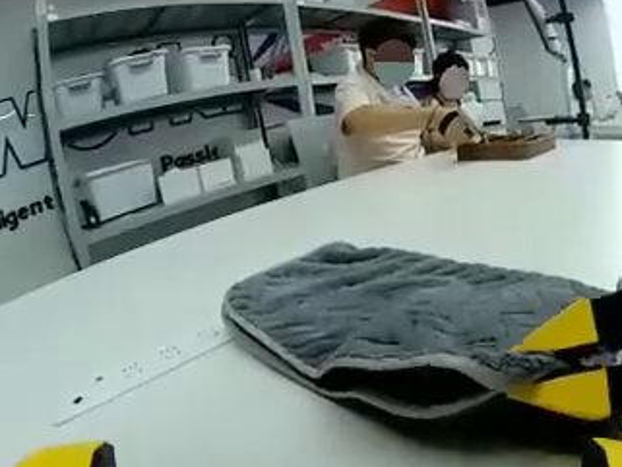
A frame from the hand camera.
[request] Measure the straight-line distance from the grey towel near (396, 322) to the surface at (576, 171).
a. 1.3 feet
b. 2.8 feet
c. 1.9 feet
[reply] b
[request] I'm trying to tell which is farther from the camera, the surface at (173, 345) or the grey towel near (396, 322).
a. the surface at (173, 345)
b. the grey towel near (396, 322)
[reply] a
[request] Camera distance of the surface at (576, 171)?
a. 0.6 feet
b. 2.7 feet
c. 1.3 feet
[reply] b
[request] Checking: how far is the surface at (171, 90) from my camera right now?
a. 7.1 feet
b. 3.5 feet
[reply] a
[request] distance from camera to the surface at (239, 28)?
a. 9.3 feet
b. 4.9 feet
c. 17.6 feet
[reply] a
